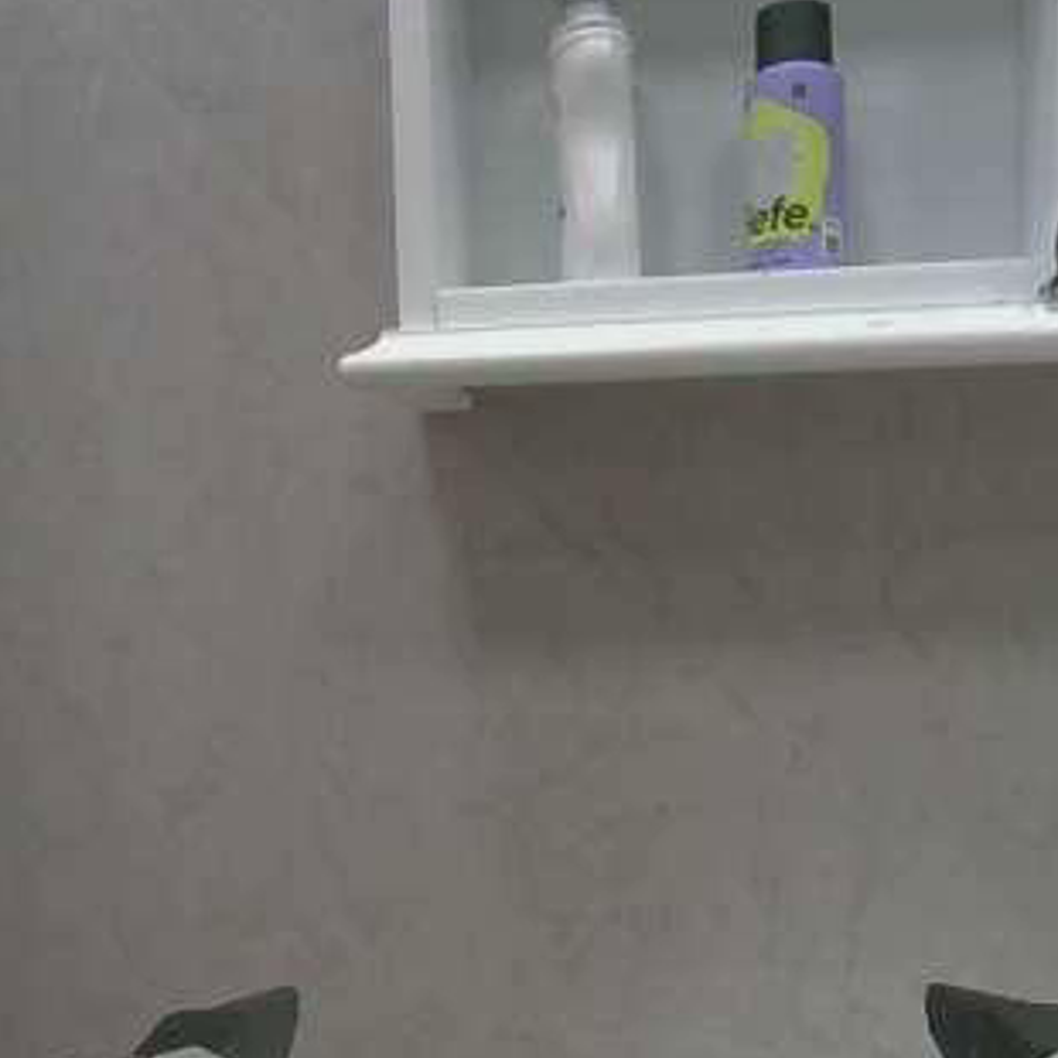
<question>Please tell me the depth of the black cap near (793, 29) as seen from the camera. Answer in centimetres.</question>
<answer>approx. 55.2 cm</answer>
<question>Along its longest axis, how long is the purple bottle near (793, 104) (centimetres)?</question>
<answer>approx. 11.0 cm</answer>
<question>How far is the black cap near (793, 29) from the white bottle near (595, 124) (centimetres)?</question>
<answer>approx. 8.9 cm</answer>
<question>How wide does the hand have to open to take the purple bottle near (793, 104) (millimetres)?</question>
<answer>approx. 40 mm</answer>
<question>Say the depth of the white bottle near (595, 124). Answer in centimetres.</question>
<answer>approx. 57.3 cm</answer>
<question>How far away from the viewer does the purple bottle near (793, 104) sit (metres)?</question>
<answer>approx. 0.551 m</answer>
